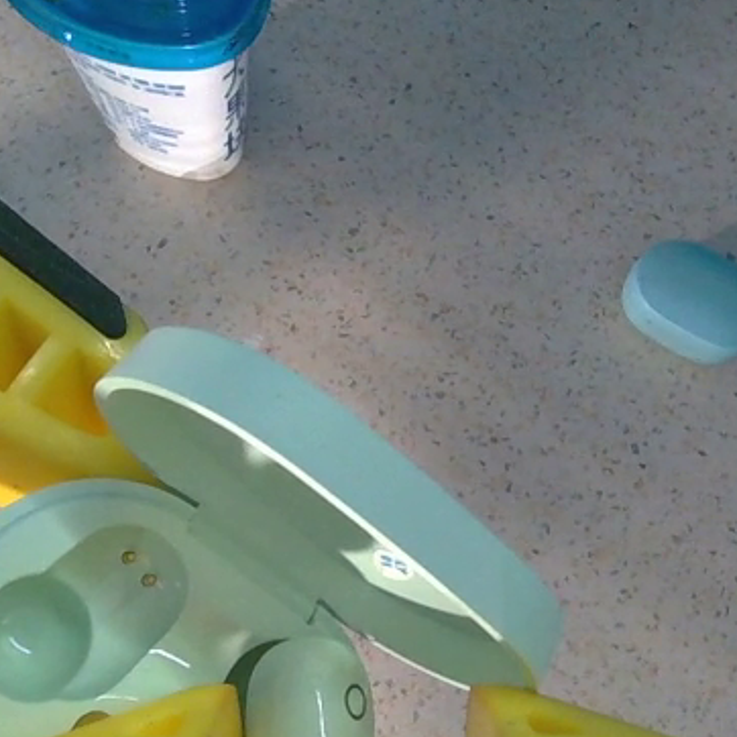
Query: Which way in the image should the earbud at [306, 691] be dragged so it ends up nearer the printed white cylinder at [180, 121], left or right?
Result: left
Query: Would pushing the blue-lidded cup to the right, as seen from the camera, move it toward the earbud at [306, 691]?
Result: yes
Query: Pulled directly away from the camera, would the earbud at [306, 691] lead the way ahead of the blue-lidded cup?
Result: no
Query: For the earbud at [306, 691] and the blue-lidded cup to be equally far from the camera by moving only the earbud at [306, 691], should the earbud at [306, 691] go toward the camera or away from the camera?
Result: away from the camera
Query: Suppose the image is mirrored top-to-bottom; is the blue-lidded cup then positioned lower in it than the earbud at [306, 691]?
Result: yes
